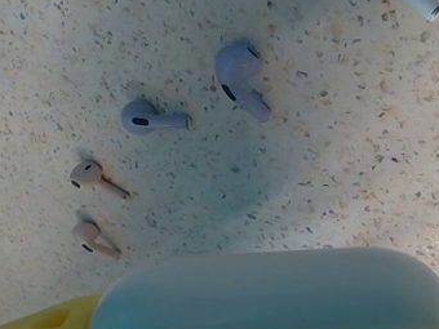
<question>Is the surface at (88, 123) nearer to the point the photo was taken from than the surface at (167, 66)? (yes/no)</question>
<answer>no</answer>
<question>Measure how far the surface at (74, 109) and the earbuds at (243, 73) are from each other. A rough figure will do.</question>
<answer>5in</answer>
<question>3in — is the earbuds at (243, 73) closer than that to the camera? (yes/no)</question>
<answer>no</answer>
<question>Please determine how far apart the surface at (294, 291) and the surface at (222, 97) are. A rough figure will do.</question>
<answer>6in</answer>
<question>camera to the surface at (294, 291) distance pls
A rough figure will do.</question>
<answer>3in</answer>
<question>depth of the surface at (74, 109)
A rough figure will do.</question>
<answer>10in</answer>
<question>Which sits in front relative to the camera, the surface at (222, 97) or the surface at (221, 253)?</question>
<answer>the surface at (222, 97)</answer>
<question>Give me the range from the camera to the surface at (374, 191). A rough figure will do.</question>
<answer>8in</answer>
